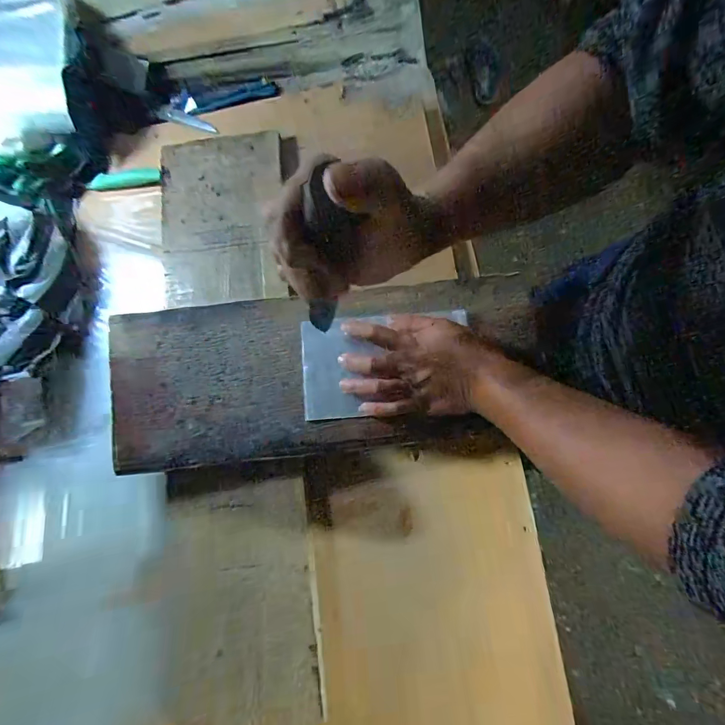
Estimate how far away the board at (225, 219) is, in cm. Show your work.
Opposite edges: (224, 136), (224, 303)
Actual size ≈ 21.5 cm
Size in the image = 303 − 136 = 167 px
Focal length ≈ 390 px
Depth = focal length × actual size ÷ size in the image = 390 × 21.5 ÷ 167 = 50.2 cm
